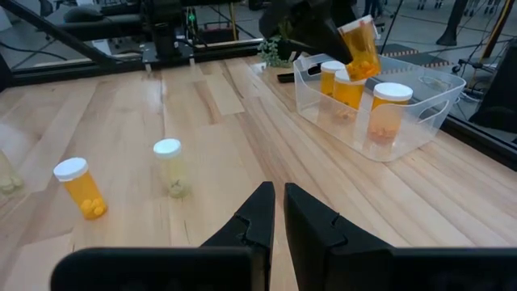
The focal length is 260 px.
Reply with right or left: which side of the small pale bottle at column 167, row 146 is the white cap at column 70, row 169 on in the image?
Left
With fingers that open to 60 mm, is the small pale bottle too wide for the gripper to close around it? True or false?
False
